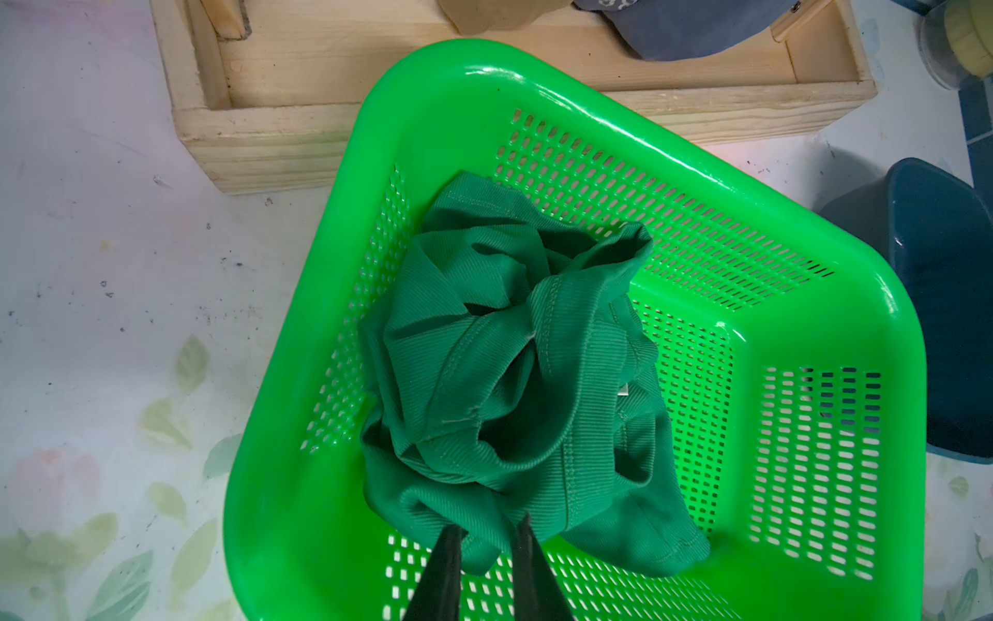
Distance from the fingertips to the green basket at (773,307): 300mm.
